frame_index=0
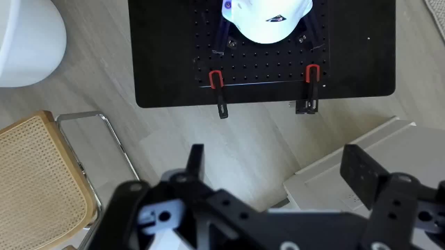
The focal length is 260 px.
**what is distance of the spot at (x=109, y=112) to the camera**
1372 mm.

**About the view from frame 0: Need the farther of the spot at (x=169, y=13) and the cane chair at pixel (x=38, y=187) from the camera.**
The cane chair at pixel (x=38, y=187).

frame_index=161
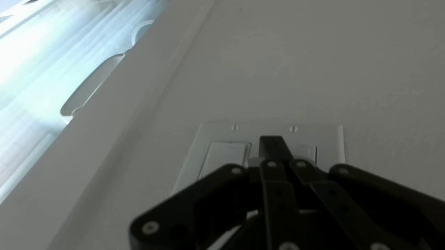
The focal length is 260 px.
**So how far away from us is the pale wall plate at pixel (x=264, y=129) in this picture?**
201 mm.

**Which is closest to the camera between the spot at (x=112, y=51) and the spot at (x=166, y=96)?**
The spot at (x=166, y=96).

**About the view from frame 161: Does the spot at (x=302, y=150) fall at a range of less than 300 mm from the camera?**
Yes.

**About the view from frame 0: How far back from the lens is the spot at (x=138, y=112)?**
1370 mm.

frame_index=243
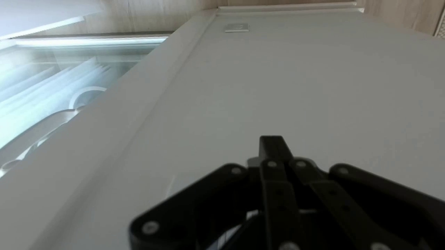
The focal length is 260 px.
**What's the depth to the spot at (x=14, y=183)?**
211 mm.

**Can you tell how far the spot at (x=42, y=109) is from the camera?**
1104 mm.

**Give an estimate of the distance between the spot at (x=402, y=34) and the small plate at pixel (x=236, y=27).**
438 mm.

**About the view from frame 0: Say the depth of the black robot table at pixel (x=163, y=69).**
598 mm.

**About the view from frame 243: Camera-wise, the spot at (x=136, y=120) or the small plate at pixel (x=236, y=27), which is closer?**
The spot at (x=136, y=120).

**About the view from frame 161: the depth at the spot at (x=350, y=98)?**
208 mm.

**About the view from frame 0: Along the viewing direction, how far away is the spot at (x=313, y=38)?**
559 mm.

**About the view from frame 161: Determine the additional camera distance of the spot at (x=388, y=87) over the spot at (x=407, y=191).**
102 mm.

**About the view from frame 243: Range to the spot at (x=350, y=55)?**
508 mm.

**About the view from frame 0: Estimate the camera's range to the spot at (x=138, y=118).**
1374 mm.

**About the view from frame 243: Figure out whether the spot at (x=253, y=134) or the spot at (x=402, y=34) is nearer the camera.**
The spot at (x=253, y=134).

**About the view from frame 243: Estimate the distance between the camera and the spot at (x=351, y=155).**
236 mm.

